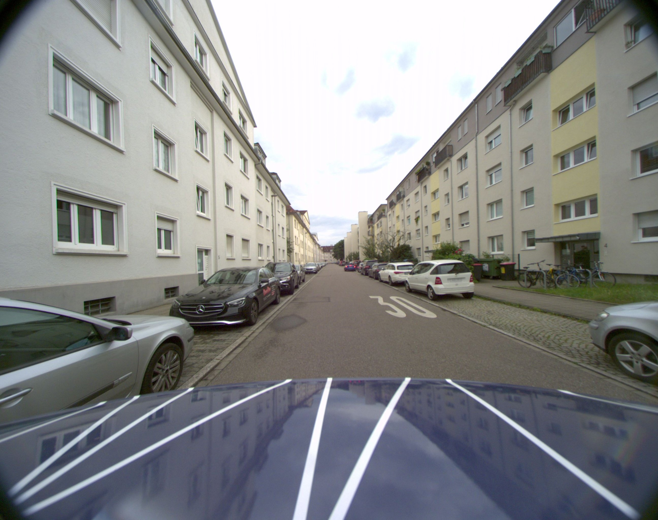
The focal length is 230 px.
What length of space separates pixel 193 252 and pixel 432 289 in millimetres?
10392

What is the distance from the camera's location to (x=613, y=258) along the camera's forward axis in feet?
34.8

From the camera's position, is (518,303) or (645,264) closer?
(518,303)

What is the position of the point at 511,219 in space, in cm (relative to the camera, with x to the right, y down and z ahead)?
(1295, -306, 1653)

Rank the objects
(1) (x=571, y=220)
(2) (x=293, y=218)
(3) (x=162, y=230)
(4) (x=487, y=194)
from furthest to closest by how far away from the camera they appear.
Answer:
(2) (x=293, y=218)
(4) (x=487, y=194)
(1) (x=571, y=220)
(3) (x=162, y=230)

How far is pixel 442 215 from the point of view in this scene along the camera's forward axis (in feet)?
87.3

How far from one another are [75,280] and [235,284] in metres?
3.71

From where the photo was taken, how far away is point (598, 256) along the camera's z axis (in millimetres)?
11182

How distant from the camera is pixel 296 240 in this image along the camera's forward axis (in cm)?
4391

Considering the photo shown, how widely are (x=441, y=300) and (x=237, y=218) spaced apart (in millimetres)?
13092

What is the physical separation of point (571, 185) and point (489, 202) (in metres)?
6.41

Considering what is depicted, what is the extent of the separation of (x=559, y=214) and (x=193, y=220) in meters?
19.6

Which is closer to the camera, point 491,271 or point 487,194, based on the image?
point 491,271

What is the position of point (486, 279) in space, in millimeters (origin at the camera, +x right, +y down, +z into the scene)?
(10305, 1108, 15213)

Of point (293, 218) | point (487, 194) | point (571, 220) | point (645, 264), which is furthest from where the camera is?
point (293, 218)

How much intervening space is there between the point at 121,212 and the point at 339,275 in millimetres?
20867

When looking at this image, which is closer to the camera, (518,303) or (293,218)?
(518,303)

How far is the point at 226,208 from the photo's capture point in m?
13.6

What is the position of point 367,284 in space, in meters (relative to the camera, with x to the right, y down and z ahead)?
(2.80, 1.60, 17.12)

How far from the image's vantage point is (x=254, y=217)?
61.3 ft

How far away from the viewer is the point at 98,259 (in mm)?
6059

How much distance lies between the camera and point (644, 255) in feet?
31.3

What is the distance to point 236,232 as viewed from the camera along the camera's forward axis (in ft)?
49.5
